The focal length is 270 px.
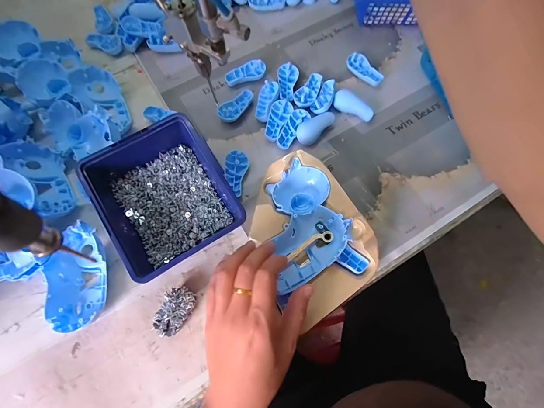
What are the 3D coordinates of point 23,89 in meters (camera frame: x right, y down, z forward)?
(-0.348, -0.161, 0.373)

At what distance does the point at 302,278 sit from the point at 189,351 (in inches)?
6.31

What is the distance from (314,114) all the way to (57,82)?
390mm

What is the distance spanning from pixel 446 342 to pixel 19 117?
756 mm

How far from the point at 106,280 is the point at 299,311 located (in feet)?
0.802

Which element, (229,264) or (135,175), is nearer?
(229,264)

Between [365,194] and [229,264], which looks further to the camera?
[365,194]

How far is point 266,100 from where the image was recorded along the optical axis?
42.8cm

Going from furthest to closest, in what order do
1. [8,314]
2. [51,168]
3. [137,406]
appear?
[51,168] → [8,314] → [137,406]

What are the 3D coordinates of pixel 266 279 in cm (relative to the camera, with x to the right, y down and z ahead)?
(-0.4, 6.5, 23.1)

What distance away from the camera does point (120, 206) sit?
0.337m

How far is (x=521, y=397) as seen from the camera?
0.846 meters

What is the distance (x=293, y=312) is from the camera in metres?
0.250

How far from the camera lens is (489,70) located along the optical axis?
0.122 metres

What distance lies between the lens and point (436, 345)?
0.451 m

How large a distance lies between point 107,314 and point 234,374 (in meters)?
0.202

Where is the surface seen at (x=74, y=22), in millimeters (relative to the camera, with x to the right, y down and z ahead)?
(-374, -345, 506)

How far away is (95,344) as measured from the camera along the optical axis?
320 millimetres

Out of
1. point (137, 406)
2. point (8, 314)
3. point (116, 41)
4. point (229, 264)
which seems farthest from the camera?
point (116, 41)

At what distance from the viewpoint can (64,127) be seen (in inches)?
15.41

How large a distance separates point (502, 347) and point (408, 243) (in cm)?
90.8

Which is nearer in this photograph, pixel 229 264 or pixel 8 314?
pixel 229 264

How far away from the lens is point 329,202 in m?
0.328
